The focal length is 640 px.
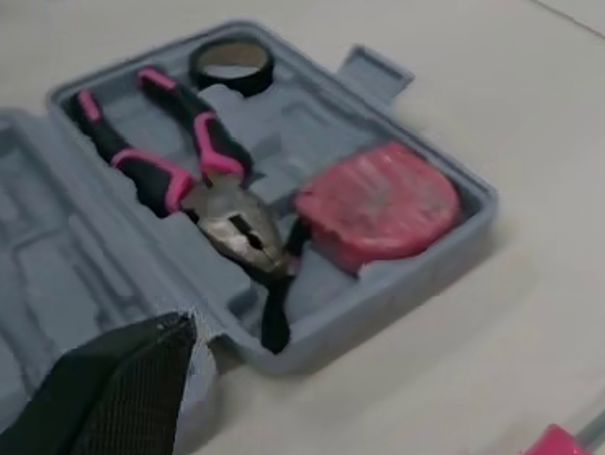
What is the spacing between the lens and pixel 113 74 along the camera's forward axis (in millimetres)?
335

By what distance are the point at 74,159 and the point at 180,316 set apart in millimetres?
210

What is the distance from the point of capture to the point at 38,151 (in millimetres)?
294

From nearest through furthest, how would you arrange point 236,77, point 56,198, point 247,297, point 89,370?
1. point 89,370
2. point 247,297
3. point 56,198
4. point 236,77

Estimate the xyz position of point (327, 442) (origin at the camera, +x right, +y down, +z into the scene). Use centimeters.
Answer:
(0.8, 6.8, 19.7)

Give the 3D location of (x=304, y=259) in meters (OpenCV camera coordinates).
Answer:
(0.001, 0.013, 0.249)

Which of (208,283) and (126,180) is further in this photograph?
(126,180)

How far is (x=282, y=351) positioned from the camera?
0.671 ft

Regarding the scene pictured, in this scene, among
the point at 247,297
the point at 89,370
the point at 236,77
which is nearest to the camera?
the point at 89,370

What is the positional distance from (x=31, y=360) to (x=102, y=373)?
0.16 m

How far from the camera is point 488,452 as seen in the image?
189mm

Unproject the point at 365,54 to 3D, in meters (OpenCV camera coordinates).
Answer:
(0.031, -0.083, 0.314)

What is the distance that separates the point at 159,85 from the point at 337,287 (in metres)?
0.15

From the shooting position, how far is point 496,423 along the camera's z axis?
19.6 centimetres

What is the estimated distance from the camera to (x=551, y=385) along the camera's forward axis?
0.20 m

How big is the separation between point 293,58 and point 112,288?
0.537 ft

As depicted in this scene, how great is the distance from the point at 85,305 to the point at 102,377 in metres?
0.16

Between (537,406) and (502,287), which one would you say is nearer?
(537,406)

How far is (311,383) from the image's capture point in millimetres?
213

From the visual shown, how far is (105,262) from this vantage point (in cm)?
24.3

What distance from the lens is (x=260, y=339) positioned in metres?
0.21

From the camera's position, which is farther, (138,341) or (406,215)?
(406,215)

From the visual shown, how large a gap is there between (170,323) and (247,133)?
0.691 ft
